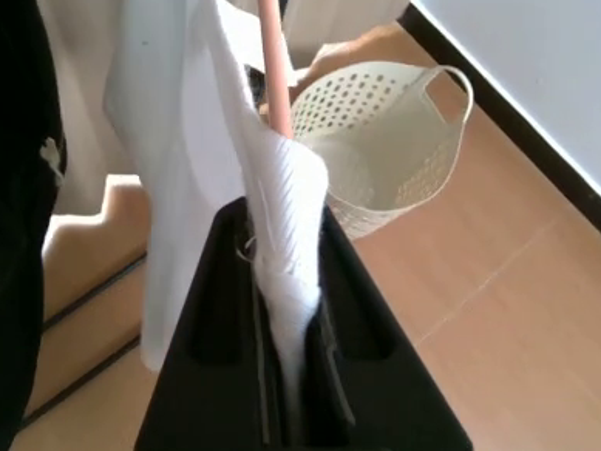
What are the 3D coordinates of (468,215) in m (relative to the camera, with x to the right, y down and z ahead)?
(0.474, -0.029, 1.510)

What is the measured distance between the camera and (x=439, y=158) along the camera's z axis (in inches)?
47.90

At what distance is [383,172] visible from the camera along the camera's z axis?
4.643 feet

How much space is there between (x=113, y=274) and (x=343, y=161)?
70.5 cm

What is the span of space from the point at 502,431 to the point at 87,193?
119.8 centimetres

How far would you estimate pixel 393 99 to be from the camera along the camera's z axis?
4.293ft

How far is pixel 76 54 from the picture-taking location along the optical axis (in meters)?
0.850

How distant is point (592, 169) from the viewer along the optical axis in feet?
4.917

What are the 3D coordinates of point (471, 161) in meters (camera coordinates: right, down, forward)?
(0.506, -0.193, 1.586)

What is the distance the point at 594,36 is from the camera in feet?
4.253

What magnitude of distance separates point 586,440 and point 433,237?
62.4cm

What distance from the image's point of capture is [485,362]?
136.0cm

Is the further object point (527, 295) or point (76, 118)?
point (527, 295)

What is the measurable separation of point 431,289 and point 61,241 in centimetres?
99.6

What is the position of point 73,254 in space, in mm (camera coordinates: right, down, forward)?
(-592, 74, 1236)

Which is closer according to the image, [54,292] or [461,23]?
[54,292]

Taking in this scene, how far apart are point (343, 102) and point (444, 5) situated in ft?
1.692

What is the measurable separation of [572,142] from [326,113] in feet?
2.313

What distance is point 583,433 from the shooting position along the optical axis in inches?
52.82

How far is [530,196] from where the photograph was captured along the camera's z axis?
1577 millimetres
